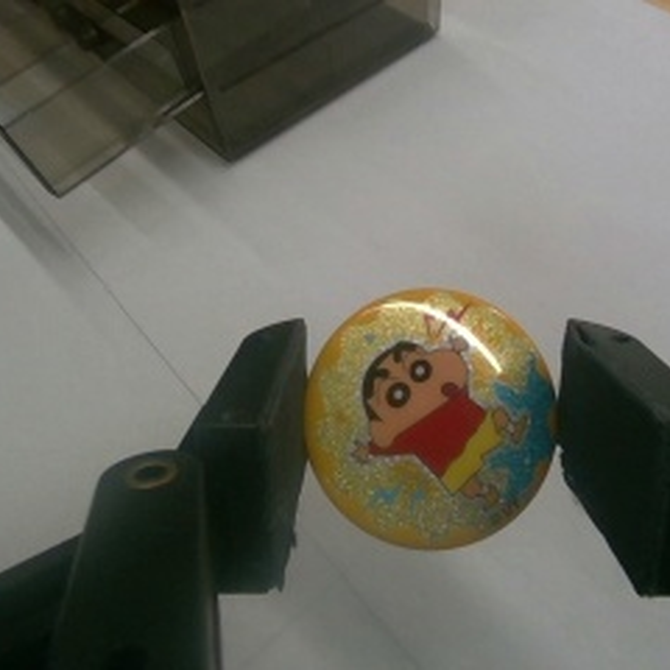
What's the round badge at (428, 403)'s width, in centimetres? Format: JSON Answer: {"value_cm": 3.6}
